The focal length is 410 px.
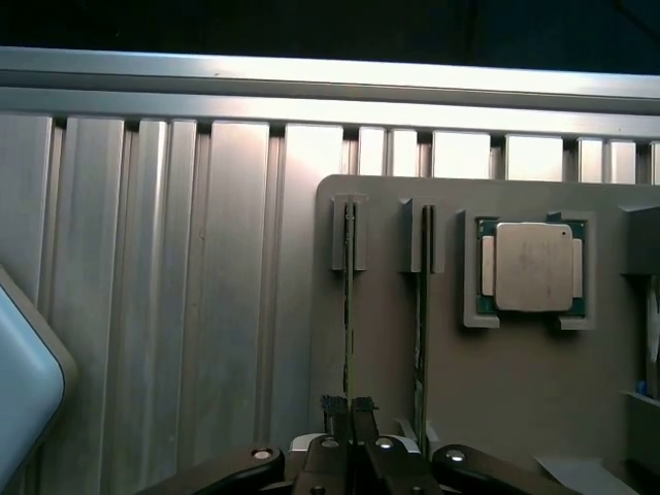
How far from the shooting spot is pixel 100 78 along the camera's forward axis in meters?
0.221

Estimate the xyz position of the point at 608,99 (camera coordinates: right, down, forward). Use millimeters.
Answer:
(154, -84, 222)

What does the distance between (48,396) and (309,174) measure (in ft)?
0.523

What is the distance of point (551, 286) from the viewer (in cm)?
19.3

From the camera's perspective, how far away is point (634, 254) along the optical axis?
20.3 centimetres

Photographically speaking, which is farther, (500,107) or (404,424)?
(500,107)

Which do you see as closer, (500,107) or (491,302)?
(491,302)

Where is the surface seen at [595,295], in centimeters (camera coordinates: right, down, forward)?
(13.7, 2.2, 20.7)

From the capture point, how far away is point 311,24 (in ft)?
3.621

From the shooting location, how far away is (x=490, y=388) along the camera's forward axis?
0.204 m

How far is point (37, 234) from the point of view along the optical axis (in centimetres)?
21.6

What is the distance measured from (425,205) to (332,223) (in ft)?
0.155

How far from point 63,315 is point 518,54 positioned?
4.139ft

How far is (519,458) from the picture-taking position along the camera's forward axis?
203mm

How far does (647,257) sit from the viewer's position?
0.195 m

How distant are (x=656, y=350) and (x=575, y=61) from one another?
1213 millimetres

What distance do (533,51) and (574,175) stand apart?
1.121 m

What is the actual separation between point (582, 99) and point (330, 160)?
0.470 ft

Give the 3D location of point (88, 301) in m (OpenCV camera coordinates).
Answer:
(-0.128, 0.026, 0.215)

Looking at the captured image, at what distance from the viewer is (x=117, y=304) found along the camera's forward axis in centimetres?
21.5
